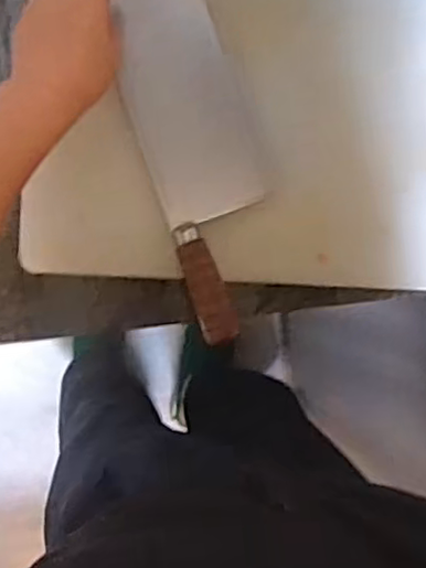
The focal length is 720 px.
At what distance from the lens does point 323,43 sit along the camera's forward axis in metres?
0.64

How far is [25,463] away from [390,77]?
1220 mm

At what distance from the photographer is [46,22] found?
48.6 centimetres

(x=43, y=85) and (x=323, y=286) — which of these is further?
(x=323, y=286)

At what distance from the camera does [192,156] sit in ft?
2.10

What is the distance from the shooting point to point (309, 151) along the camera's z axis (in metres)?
0.65

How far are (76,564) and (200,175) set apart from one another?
1.273 ft

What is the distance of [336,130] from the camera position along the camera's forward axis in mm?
654

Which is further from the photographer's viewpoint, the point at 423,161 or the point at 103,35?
the point at 423,161

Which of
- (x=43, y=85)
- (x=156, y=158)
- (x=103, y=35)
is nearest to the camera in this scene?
(x=43, y=85)

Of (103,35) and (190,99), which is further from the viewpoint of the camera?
(190,99)

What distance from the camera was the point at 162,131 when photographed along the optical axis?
24.91 inches

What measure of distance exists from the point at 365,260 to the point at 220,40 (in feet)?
0.77

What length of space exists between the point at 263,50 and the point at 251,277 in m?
0.20

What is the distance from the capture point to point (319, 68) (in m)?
0.64

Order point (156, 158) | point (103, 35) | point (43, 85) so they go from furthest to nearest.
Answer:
1. point (156, 158)
2. point (103, 35)
3. point (43, 85)

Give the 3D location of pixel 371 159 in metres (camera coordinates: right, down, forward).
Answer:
(0.138, -0.110, 0.662)

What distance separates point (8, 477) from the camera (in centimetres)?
156.2

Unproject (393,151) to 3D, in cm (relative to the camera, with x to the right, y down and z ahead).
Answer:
(15.8, -11.7, 66.7)

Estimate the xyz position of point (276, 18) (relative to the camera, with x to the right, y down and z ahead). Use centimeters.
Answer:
(5.2, -22.4, 62.6)

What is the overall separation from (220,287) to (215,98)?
6.48 inches

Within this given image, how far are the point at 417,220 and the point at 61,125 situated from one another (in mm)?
348

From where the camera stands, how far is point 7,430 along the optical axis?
1545 millimetres
